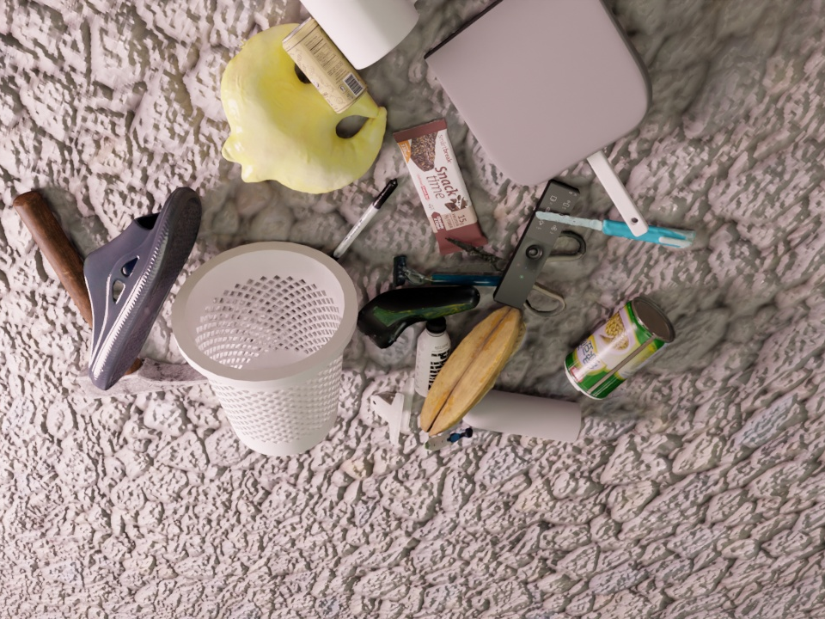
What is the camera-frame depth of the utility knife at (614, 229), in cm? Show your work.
Edges: (537, 217), (695, 239)
True span parallel to the image plane: about 16.8 cm
Apparent span = sqrt((695 - 537)^2 + (239 - 217)^2) = 160 px
Focal length: about 790 px
Distance from the camera = focal length * true span / apparent span = 790 * 16.8 / 160 = 83.0 cm
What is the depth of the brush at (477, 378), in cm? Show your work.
Edges: (515, 308), (429, 434)
True span parallel to the image plane: about 18.4 cm
Apparent span = sqrt((515 - 429)^2 + (434 - 308)^2) = 153 px
Distance from the camera = focal length * true span / apparent span = 790 * 18.4 / 153 = 95.0 cm
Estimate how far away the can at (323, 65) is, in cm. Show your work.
Edges: (293, 29), (353, 104)
True span parallel to the image plane: about 8.7 cm
Apparent span = sqrt((353 - 293)^2 + (104 - 29)^2) = 96 px
Distance from the camera = focal length * true span / apparent span = 790 * 8.7 / 96 = 71.6 cm
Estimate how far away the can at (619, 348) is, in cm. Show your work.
Edges: (573, 386), (662, 310)
True span parallel to the image plane: about 13.7 cm
Apparent span = sqrt((662 - 573)^2 + (386 - 310)^2) = 117 px
Distance from the camera = focal length * true span / apparent span = 790 * 13.7 / 117 = 92.5 cm
